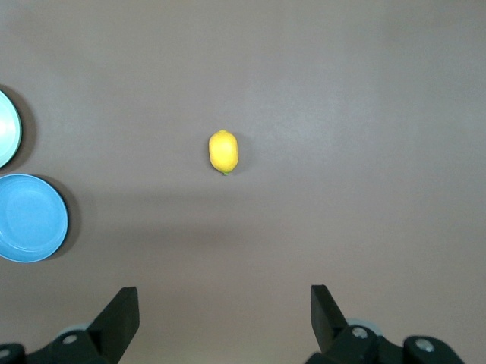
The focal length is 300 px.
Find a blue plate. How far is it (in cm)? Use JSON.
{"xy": [33, 208], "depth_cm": 65.6}
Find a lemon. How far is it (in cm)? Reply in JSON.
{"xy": [223, 144], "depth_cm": 58.6}
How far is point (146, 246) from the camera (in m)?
0.67
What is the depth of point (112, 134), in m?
0.65
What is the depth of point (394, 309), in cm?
67.1
